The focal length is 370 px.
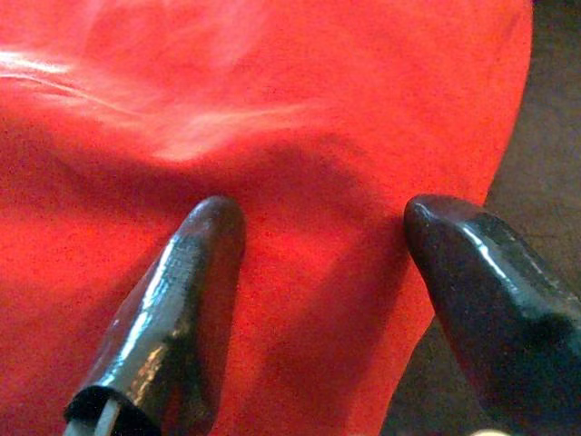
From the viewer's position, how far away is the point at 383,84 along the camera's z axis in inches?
4.73

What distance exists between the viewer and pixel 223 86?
12.1cm

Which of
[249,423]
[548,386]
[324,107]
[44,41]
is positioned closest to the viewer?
[548,386]

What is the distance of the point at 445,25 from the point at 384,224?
0.283 feet

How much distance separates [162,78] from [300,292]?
3.50 inches

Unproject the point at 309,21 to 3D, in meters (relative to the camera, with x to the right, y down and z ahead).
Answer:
(0.006, -0.066, 0.125)

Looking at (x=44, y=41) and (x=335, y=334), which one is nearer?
(x=335, y=334)

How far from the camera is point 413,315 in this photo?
0.340 feet

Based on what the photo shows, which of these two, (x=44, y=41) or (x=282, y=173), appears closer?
(x=282, y=173)

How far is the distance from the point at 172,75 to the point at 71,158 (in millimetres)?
45

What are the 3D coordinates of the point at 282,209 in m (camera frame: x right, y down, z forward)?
(-0.002, -0.001, 0.102)

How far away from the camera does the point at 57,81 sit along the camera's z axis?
4.91 inches

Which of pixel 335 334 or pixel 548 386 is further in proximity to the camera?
pixel 335 334

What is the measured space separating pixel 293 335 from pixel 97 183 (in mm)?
69

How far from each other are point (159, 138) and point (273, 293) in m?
0.056

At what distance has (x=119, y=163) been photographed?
101 mm

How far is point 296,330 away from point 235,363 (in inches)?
0.67

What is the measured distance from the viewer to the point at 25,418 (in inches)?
3.12

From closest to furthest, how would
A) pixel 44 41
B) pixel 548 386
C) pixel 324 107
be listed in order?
1. pixel 548 386
2. pixel 324 107
3. pixel 44 41

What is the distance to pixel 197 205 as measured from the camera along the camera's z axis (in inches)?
3.69

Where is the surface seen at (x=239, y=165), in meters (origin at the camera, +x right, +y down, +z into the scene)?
(-0.014, -0.013, 0.102)

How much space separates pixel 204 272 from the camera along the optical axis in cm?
6.6

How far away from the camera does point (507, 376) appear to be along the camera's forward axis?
0.198ft
